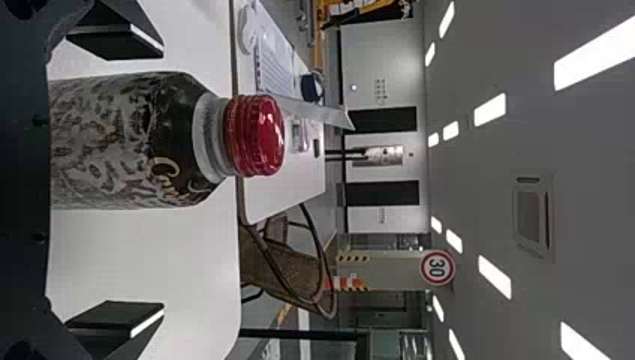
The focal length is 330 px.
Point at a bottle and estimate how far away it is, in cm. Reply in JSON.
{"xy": [153, 138], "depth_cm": 13.2}
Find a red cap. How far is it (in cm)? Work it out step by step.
Pixel: (255, 123)
Opposite edges: (254, 96), (254, 174)
Size in pixels = 174 - 96 = 78 px
Actual size ≈ 3.6 cm
Depth = focal length · actual size / size in pixels = 330 · 3.6 / 78 = 15.2 cm
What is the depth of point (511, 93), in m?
3.701
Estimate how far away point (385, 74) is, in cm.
766.8
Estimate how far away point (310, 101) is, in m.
1.371
